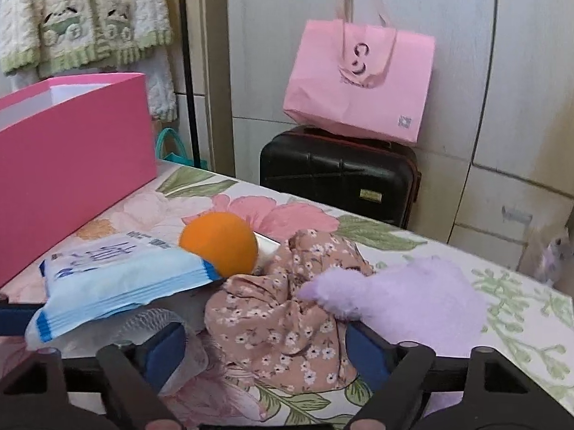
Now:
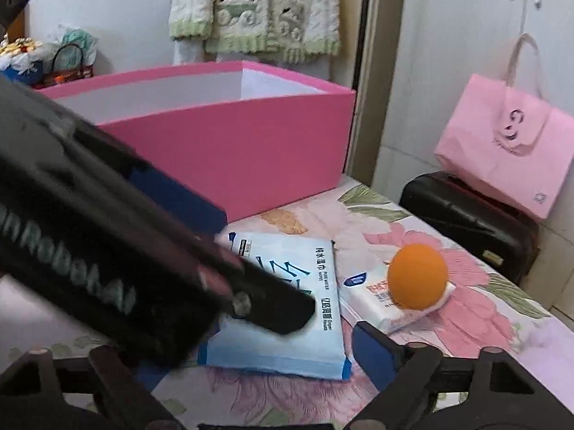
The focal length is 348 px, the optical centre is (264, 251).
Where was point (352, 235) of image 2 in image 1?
[170, 223]
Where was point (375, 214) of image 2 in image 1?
[197, 193]
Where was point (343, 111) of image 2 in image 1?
[136, 96]
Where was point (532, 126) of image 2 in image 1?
[380, 55]
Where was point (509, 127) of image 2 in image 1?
[355, 62]
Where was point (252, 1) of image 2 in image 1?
[75, 13]
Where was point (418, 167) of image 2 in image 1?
[274, 129]
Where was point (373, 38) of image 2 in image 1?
[205, 15]
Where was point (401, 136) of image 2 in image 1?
[251, 103]
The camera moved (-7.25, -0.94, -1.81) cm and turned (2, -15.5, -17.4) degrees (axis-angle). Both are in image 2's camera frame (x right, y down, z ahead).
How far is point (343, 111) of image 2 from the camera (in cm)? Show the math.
Same point in image 1: (136, 96)
Lens distortion: too large to triangulate
Estimated depth ≈ 31.5 cm
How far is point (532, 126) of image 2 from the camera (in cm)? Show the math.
Same point in image 1: (380, 55)
Lens distortion: too large to triangulate
Estimated depth ≈ 56.1 cm
